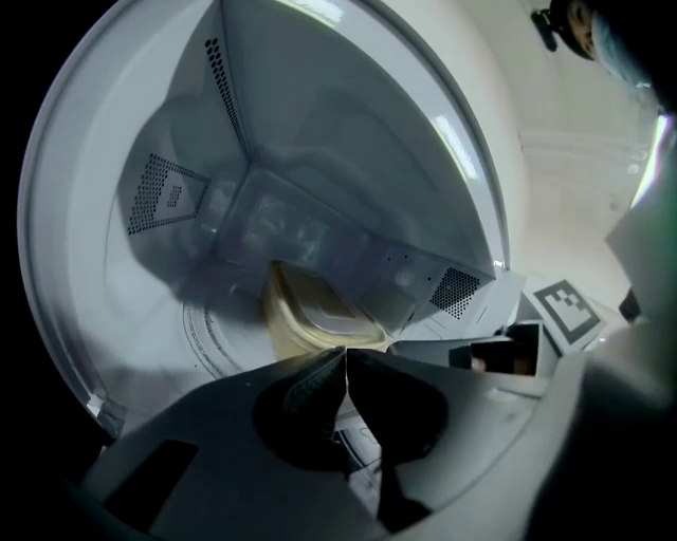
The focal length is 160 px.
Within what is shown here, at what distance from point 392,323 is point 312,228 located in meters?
0.231

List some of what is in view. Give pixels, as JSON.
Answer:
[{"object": "yellowish food container", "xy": [302, 318]}]

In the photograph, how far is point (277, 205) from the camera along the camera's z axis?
270 millimetres

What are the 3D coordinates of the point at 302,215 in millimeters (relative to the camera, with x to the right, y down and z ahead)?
(-74, -107, 295)

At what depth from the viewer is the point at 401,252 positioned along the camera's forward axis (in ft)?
0.907

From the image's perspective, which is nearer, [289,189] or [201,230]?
[201,230]

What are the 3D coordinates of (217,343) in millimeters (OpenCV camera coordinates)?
(-96, 58, 100)

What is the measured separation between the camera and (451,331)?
0.168 metres

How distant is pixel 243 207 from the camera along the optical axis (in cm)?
24.3

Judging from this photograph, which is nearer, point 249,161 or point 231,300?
point 231,300

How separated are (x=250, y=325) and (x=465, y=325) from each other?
241mm

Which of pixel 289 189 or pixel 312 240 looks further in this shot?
pixel 312 240

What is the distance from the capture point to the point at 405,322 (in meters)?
0.223

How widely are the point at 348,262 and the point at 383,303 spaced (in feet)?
0.444

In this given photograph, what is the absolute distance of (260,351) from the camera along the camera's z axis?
0.399ft

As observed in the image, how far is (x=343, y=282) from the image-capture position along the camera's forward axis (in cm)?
37.1

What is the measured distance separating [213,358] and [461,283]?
26.6cm

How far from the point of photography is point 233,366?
92 millimetres
